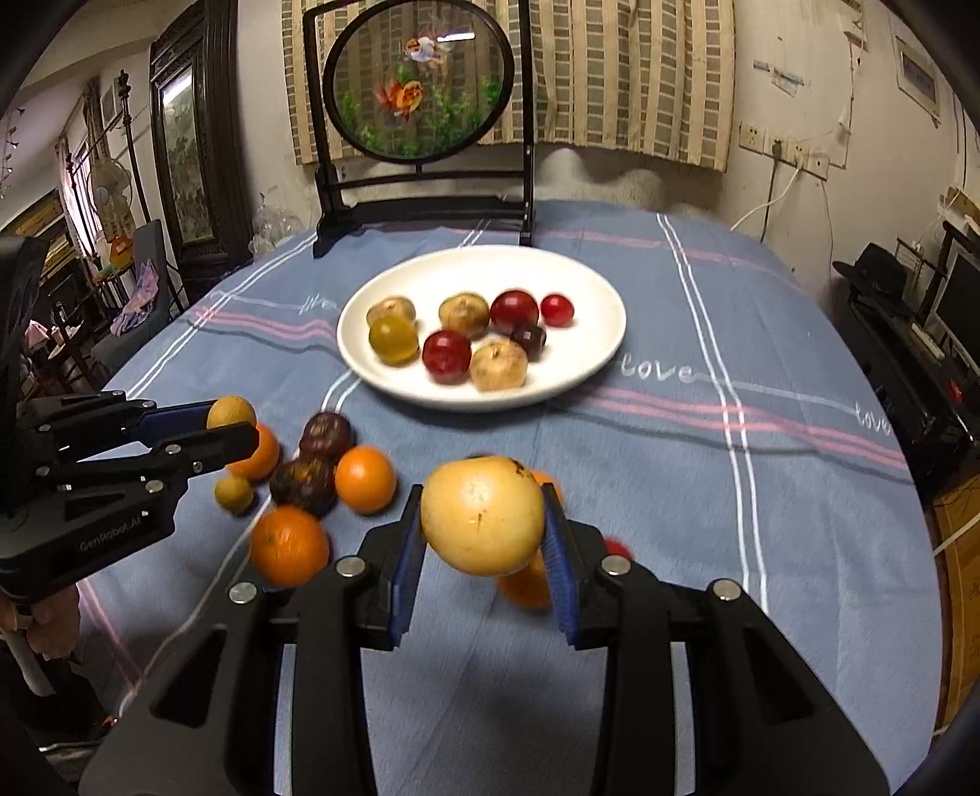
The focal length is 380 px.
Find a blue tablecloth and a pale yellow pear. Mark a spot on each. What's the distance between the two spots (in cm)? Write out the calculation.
Blue tablecloth: at (704, 490), depth ≈ 20.9 cm
Pale yellow pear: at (483, 513), depth ≈ 9.3 cm
Gap across the image ≈ 14.5 cm
Depth gap = 20.9 - 9.3 = 11.6 cm
Total distance = sqrt(gap across the image^2 + depth gap^2) = sqrt(14.5^2 + 11.6^2) = 18.6 cm
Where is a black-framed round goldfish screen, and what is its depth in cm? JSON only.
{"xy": [420, 85], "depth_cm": 40.4}
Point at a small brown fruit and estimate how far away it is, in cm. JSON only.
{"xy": [233, 493], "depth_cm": 20.5}
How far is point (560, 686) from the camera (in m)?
0.139
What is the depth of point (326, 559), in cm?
18.2
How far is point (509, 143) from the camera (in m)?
0.940
